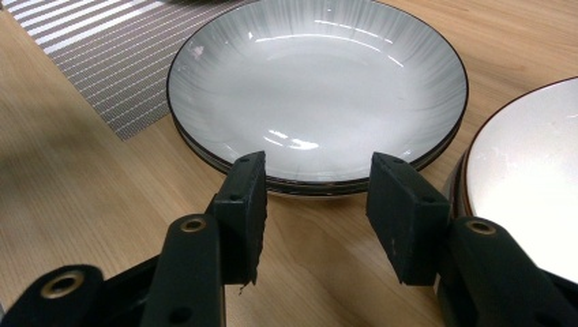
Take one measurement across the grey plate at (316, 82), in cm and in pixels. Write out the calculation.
Real span ≈ 16.5 cm
Edges: (168, 98), (466, 98)
Span in the image = 466 - 168 = 298 px
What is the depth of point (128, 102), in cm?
22.5
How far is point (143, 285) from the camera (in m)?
0.065
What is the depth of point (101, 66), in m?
0.255
